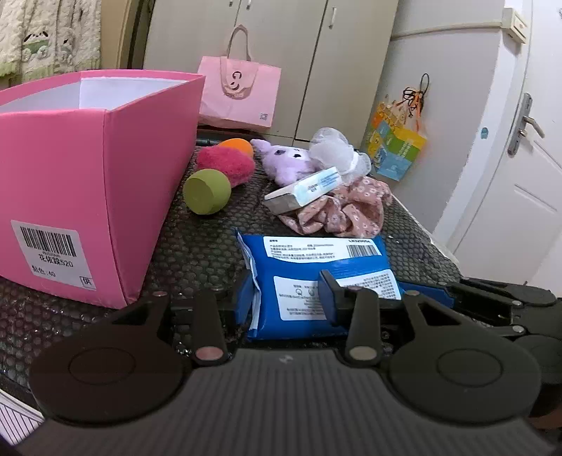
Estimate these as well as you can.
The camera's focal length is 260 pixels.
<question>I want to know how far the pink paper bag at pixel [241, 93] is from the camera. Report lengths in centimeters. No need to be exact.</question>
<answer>87 cm</answer>
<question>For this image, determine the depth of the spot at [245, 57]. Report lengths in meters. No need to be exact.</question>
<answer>0.90 m</answer>
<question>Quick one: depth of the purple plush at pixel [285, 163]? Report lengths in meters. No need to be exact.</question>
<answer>0.30 m</answer>
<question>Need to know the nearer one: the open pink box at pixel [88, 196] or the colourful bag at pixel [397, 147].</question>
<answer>the open pink box</answer>
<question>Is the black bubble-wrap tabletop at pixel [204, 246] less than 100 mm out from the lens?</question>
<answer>nope</answer>
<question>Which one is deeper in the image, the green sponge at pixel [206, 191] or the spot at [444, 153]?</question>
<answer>the spot at [444, 153]</answer>
